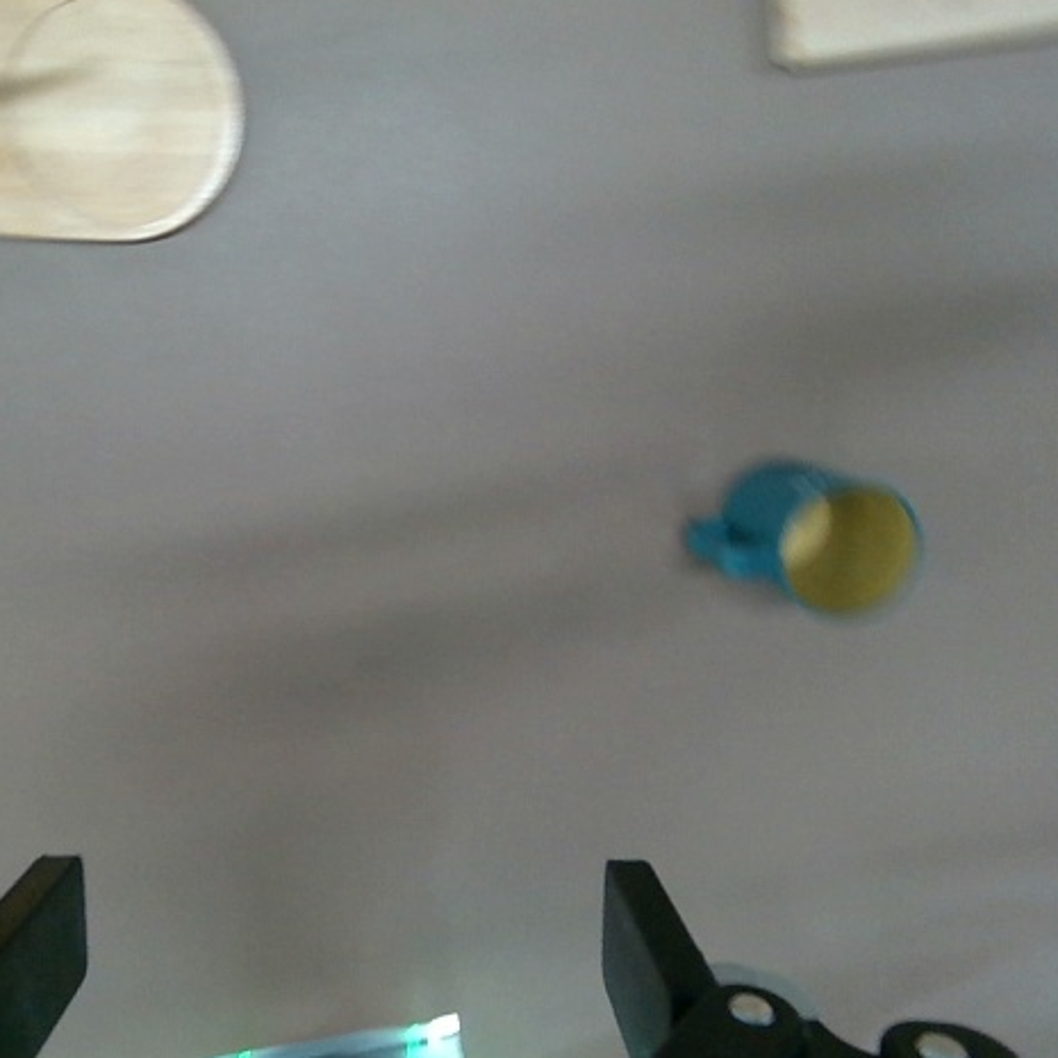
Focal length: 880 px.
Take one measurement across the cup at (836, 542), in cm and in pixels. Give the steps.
Actual size ≈ 11.5 cm
Opposite edges: (725, 499), (914, 573)
Size in pixels = √((914 − 725)² + (573 − 499)²) = 203 px
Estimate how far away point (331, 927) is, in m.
0.641
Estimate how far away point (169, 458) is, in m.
0.549
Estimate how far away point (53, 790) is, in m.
0.601
